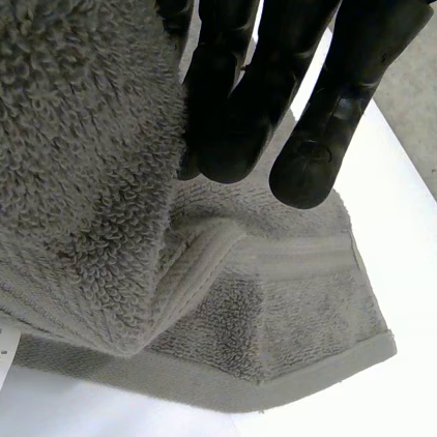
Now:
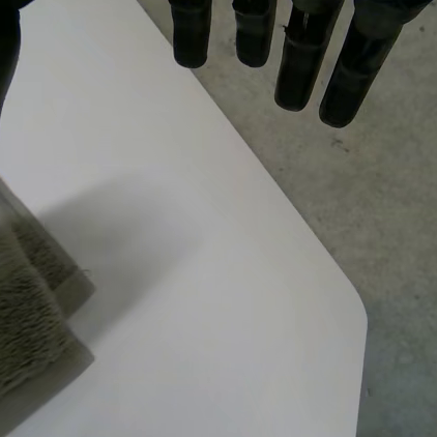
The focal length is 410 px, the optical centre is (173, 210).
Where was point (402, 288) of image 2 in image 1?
out of view
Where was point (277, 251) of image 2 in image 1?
[430, 252]
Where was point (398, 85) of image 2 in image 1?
out of view
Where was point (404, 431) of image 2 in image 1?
out of view
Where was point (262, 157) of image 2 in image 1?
[414, 156]
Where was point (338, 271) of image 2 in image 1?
out of view
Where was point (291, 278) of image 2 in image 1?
out of view
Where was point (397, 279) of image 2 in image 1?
out of view
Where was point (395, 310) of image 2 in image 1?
out of view
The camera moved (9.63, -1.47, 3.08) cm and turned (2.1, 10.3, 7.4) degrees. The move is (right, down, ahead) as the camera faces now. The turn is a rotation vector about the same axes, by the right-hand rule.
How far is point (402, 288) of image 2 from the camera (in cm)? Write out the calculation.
In image 1: out of view, so can't triangulate
Depth ≈ 59.7 cm
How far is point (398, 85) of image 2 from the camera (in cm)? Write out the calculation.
In image 1: out of view, so can't triangulate
Depth ≈ 51.6 cm
